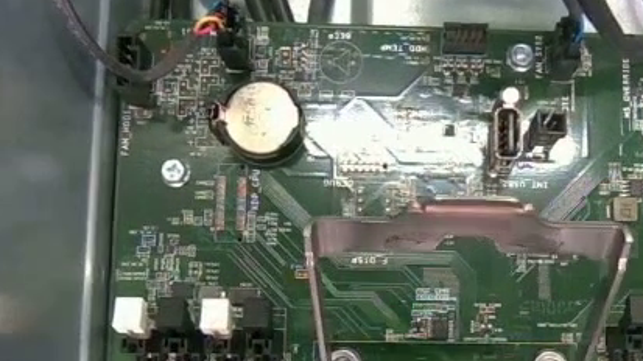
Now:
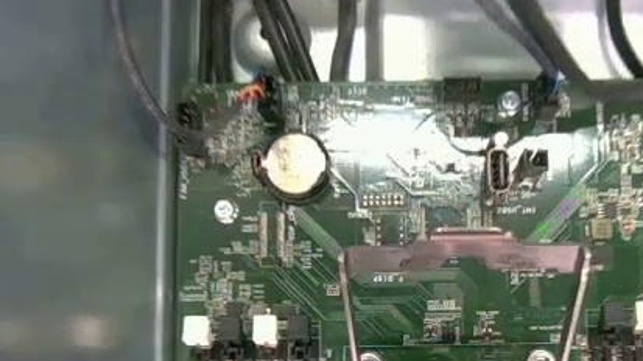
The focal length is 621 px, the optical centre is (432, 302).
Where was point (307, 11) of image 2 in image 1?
out of view
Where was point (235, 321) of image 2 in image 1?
[179, 304]
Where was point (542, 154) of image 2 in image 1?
[559, 118]
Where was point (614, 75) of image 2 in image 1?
[641, 32]
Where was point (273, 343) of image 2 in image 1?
[225, 333]
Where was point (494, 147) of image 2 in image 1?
[502, 105]
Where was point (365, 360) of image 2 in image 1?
[338, 357]
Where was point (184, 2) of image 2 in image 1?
out of view
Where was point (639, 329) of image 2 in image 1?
out of view
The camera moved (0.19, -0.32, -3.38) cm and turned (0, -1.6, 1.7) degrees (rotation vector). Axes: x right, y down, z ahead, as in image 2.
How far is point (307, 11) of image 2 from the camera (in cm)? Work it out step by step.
Match in image 1: out of view, so can't triangulate
Depth ~ 22.6 cm
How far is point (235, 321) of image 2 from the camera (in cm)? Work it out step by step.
Match in image 1: (179, 304)
Lens distortion: small
With the camera's turn undone = (179, 304) rotated by (0, 1.6, -1.7) degrees = (199, 311)
Parallax in x = 199 - 235 = -36 px
Pixels from centre = 199 - 432 = -233 px
Depth = (focal length * move right - pixels from centre * move ahead) / parallax = (621 * 0.19 - (-233) * (-3.38)) / (-36) = (117.99 - 787.54) / (-36) = -669.55 / (-36) = 18.6 cm
